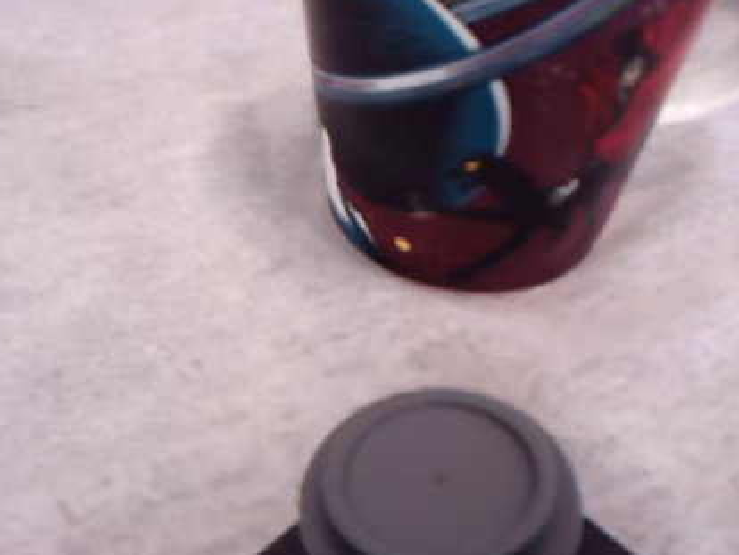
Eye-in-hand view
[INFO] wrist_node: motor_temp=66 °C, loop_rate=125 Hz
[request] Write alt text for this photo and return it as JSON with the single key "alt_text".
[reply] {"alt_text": "A slightly blurry close-up of a dark red and blue patterned mug on a pale mottled surface, with a round grey object in the foreground."}
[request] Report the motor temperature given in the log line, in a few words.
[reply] 66 °C
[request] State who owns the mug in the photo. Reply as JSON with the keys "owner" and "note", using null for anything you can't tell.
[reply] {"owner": null, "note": "The photo doesn't show who owns the mug, so I can't tell."}
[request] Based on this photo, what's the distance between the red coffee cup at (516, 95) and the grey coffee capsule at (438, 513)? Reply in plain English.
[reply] The distance is about 2.9 in.
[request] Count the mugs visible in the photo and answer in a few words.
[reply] One mug
